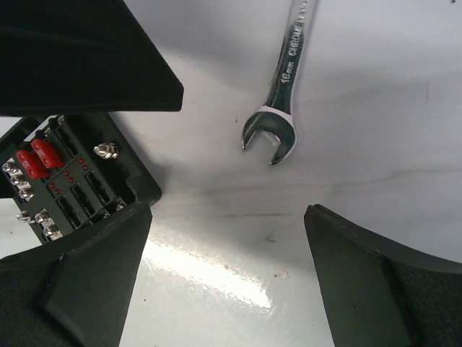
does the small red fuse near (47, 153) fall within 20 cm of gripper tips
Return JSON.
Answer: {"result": true}
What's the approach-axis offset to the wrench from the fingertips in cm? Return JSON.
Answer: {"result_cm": 5.0}
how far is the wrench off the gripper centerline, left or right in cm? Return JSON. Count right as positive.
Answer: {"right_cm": 2.9}
